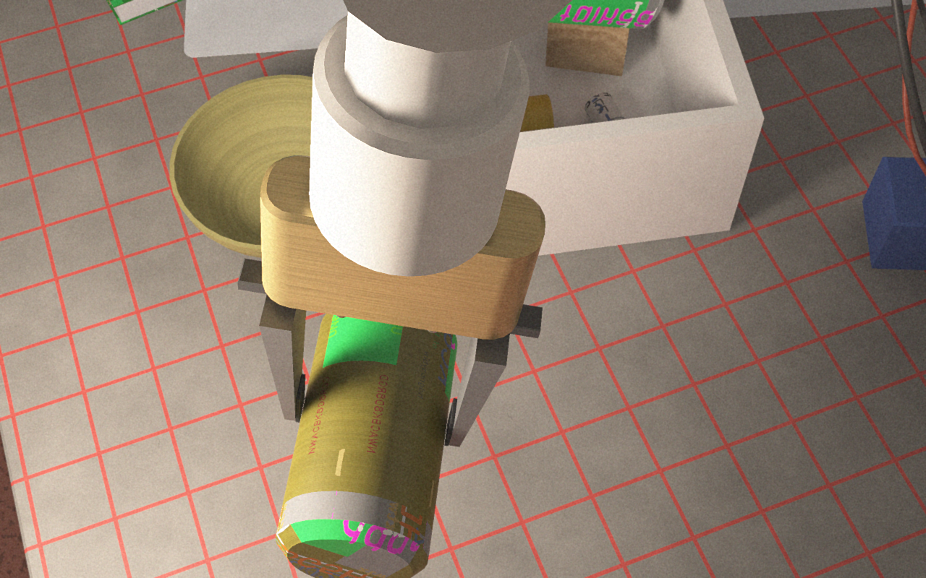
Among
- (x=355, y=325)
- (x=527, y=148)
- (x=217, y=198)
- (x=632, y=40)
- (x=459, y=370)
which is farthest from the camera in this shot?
(x=632, y=40)

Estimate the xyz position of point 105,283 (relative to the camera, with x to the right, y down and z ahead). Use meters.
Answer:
(-0.238, -0.004, 0.812)

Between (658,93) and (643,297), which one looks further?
(658,93)

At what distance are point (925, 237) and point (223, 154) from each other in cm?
46.9

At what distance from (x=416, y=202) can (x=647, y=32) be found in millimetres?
603

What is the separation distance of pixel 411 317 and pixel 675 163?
355 mm

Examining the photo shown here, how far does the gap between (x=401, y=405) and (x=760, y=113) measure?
1.080 ft

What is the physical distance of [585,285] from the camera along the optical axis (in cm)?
80.6

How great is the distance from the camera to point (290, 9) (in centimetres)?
93.7

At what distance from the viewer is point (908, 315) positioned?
31.11 inches

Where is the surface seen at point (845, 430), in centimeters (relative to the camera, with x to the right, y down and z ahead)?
(23.5, 8.7, 74.9)

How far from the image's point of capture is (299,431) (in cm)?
52.9

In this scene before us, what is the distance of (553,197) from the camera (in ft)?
2.500

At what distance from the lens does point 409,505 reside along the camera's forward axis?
1.636 ft

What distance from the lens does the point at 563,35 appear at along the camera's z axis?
867 mm

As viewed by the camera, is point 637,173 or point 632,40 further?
point 632,40

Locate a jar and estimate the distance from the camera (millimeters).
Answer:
[368,451], 502 millimeters

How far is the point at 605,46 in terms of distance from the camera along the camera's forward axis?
2.851 ft
